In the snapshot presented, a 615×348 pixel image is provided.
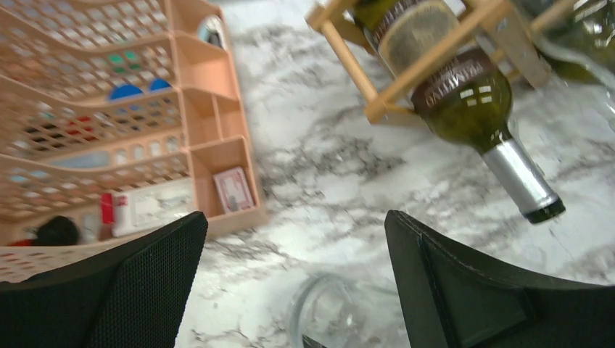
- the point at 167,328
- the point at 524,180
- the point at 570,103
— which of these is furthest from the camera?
the point at 570,103

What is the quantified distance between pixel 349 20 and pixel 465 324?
32.0 cm

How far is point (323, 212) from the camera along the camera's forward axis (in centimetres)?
40.5

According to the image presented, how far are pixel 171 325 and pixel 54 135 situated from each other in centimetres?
41.2

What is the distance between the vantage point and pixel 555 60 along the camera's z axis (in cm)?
30.7

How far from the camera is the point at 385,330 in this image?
0.362 m

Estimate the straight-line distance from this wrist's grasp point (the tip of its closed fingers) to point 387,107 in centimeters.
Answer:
15.4

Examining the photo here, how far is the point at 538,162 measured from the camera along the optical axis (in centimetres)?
42.6

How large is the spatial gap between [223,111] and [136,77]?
0.145 meters

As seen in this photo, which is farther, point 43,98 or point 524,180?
point 43,98

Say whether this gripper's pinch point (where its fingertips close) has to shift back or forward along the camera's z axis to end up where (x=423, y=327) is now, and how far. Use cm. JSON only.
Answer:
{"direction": "back", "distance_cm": 4.4}

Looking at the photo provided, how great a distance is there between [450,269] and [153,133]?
44.2 cm

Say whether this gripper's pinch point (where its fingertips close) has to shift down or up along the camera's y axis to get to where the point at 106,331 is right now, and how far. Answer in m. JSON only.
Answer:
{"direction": "down", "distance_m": 0.018}

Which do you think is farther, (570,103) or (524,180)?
(570,103)

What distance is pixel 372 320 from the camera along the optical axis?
14.40 inches

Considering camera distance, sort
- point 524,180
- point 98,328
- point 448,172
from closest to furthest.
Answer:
point 98,328
point 524,180
point 448,172

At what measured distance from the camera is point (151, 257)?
0.096m

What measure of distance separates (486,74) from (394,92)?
0.075m

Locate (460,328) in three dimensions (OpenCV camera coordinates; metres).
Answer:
(0.039, 0.039, 0.080)

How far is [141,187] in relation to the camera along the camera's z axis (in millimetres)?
387

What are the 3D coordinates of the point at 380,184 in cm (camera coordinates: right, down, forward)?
(9.3, 0.9, 41.7)

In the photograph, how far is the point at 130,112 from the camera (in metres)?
0.384

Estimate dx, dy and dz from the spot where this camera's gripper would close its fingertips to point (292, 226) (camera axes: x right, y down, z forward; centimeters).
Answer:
(-1.5, 4.3, 25.1)

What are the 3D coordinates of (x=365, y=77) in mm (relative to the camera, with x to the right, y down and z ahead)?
(49, -89, 278)

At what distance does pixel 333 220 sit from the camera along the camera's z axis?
1.320ft

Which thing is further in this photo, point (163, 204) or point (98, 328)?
point (163, 204)

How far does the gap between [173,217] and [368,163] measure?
0.835 ft
